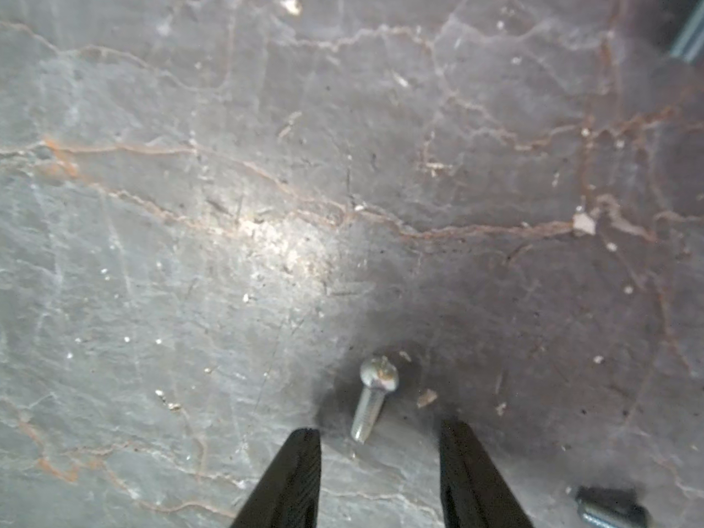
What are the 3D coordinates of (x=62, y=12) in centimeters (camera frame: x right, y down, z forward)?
(-6.1, -5.0, 8.1)

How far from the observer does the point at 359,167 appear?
0.260 ft

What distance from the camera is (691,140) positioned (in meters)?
0.065

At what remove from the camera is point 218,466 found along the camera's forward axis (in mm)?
120

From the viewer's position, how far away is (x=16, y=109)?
9.1cm

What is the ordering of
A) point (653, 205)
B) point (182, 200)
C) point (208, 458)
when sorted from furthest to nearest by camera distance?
point (208, 458) > point (182, 200) > point (653, 205)

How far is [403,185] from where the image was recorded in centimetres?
7.9

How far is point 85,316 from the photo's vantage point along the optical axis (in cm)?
10.9

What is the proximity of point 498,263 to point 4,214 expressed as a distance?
0.411ft

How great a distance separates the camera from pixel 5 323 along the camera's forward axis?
0.382 ft

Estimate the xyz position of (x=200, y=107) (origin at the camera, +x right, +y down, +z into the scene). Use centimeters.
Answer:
(-3.3, -3.2, 8.2)

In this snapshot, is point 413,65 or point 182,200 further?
point 182,200

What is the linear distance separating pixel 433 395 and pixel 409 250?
3.7cm

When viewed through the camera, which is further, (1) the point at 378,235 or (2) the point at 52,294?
(2) the point at 52,294

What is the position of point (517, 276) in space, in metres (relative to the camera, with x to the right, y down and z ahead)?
(0.037, 0.003, 0.081)

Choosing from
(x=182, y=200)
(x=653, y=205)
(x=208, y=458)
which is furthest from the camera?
(x=208, y=458)

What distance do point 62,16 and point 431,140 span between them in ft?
0.270

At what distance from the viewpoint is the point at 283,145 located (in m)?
0.081

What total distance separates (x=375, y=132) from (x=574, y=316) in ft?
0.194

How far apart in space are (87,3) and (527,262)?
0.107 m

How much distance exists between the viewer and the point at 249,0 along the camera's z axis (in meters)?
0.073

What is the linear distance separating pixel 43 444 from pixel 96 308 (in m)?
0.058
